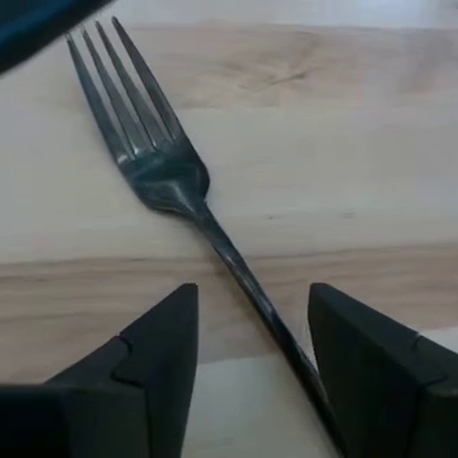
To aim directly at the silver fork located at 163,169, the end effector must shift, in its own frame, up.
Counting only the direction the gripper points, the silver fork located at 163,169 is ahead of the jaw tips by 3.2 cm.
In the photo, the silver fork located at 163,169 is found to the left of the gripper.
